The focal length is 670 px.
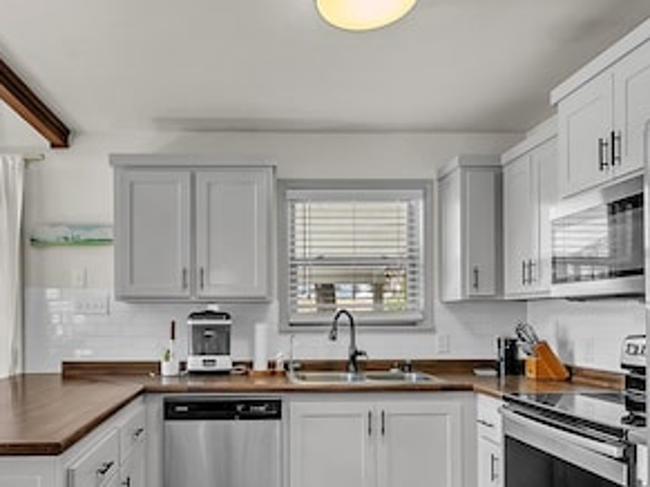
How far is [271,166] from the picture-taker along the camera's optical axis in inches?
151

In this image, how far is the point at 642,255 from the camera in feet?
7.56

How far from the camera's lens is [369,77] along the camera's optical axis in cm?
351

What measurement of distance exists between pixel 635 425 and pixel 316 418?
1.63 metres

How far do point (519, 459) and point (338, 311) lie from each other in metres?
1.54

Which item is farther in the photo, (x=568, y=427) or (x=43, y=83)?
(x=43, y=83)

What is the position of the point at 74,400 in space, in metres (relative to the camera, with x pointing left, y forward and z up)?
(1.00, 2.55, -0.63)

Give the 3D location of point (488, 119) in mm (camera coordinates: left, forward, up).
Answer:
(-929, 4142, 700)

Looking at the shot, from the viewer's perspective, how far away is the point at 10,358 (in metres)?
3.66

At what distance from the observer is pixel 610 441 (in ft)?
7.00

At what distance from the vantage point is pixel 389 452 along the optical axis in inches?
132

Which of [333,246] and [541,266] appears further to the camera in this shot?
[333,246]

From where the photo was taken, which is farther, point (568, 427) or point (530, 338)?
point (530, 338)

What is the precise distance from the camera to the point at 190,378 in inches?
142

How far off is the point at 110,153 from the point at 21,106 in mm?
704

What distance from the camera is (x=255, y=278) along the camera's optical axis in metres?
3.75

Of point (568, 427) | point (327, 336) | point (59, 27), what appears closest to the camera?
point (568, 427)

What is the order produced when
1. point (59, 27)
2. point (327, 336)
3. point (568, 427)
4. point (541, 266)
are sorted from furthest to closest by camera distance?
1. point (327, 336)
2. point (541, 266)
3. point (59, 27)
4. point (568, 427)

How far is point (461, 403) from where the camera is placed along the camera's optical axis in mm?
3407

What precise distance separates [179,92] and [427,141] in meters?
1.58

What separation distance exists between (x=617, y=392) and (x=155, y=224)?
245 cm

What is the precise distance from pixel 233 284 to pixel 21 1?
1749mm

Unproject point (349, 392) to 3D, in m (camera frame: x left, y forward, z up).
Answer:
(-0.11, 3.35, -0.75)
